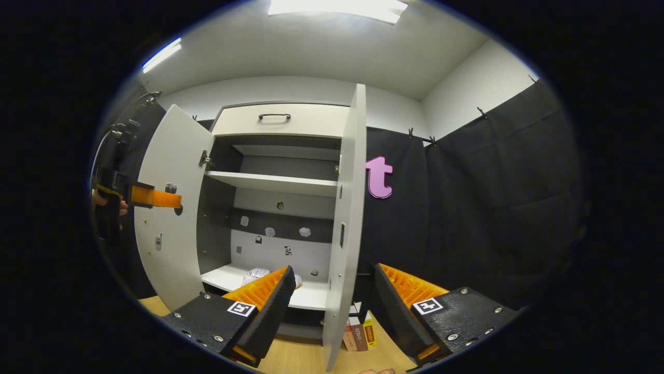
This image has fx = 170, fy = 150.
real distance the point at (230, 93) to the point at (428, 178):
303.4cm
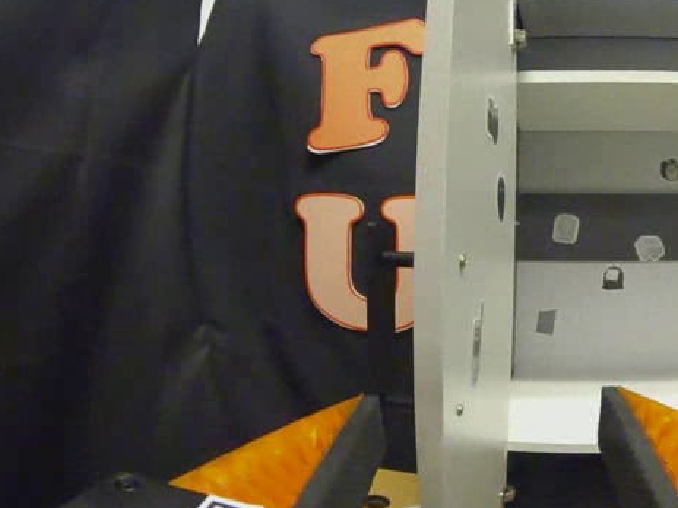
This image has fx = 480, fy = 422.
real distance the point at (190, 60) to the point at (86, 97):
43.1cm
